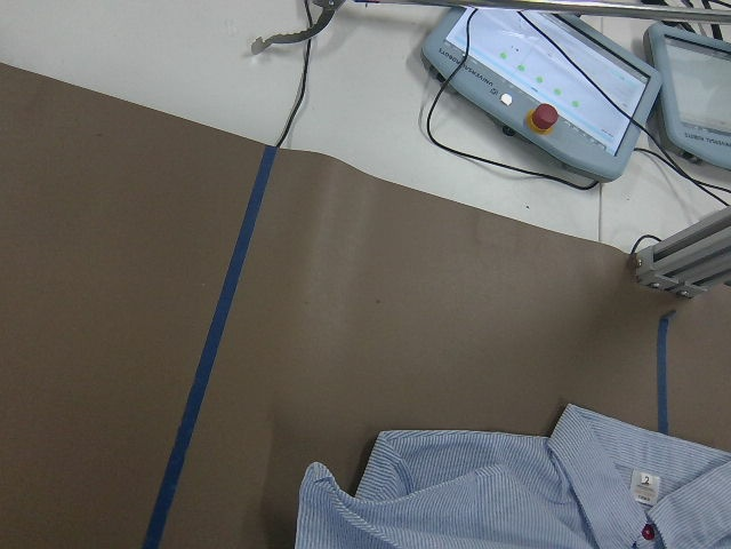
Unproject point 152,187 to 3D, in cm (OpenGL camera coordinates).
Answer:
(-17.1, 7.3, -42.5)

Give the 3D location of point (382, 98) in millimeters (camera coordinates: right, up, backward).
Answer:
(19, 215, -641)

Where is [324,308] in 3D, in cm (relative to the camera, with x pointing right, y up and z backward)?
(-3.3, -2.5, -42.9)

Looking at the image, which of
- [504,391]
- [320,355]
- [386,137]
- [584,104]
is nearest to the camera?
[320,355]

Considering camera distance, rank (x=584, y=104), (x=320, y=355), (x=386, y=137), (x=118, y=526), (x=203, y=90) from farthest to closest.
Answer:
(x=584, y=104), (x=386, y=137), (x=203, y=90), (x=320, y=355), (x=118, y=526)

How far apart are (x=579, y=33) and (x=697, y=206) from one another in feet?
0.93

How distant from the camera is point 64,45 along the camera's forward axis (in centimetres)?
55.9

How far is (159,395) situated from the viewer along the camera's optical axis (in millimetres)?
376

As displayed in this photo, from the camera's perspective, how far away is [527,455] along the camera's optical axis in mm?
429

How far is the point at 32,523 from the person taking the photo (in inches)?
13.09

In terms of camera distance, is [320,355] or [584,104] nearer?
[320,355]

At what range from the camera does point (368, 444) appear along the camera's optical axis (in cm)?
40.3

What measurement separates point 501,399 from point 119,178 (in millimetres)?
357

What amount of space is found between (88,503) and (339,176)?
0.31m

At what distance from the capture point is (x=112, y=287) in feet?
1.29

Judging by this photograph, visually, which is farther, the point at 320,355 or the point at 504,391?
the point at 504,391

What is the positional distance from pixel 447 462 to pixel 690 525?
0.22 metres

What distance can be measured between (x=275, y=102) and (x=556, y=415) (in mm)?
438

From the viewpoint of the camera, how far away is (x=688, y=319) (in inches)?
20.38

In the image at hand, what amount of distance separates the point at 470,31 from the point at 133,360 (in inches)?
21.97

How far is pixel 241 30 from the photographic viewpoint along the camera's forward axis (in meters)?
0.62

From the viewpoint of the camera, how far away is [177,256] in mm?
412
